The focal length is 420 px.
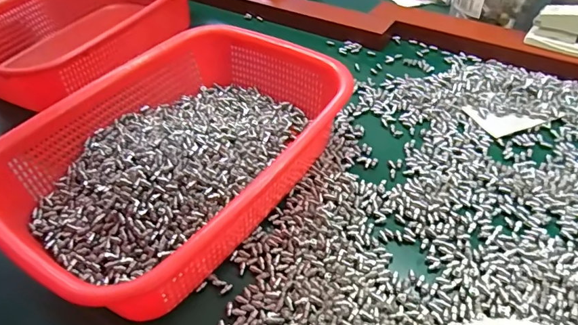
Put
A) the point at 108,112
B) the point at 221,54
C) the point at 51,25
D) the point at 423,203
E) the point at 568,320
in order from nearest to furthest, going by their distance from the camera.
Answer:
the point at 568,320 < the point at 423,203 < the point at 108,112 < the point at 221,54 < the point at 51,25

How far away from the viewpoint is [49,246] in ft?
1.101

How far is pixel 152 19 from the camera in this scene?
0.501m

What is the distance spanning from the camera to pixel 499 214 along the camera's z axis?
344 millimetres

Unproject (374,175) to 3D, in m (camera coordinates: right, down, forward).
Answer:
(0.077, 0.011, 0.385)

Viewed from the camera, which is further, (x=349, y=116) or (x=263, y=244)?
(x=349, y=116)

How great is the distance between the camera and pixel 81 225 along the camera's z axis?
337 millimetres

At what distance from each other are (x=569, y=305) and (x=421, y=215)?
11.2cm

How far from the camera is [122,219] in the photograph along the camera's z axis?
330 millimetres

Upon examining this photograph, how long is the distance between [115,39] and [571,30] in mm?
492

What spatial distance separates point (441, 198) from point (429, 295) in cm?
9.0

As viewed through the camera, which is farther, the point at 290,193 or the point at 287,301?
the point at 290,193

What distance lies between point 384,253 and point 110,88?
0.946ft

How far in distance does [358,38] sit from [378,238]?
30.9cm

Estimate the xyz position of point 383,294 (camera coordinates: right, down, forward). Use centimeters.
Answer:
(6.6, 9.2, 30.0)

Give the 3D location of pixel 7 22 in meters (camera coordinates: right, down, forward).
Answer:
(-0.377, -0.187, 0.559)

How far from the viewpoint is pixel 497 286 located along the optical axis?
0.981ft

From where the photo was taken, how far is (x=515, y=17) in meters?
0.522

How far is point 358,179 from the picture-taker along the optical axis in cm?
37.8

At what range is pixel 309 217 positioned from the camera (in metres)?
0.346

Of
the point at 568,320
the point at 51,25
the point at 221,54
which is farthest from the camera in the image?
the point at 51,25

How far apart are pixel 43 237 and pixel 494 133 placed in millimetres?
412

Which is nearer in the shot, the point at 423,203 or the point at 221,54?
the point at 423,203
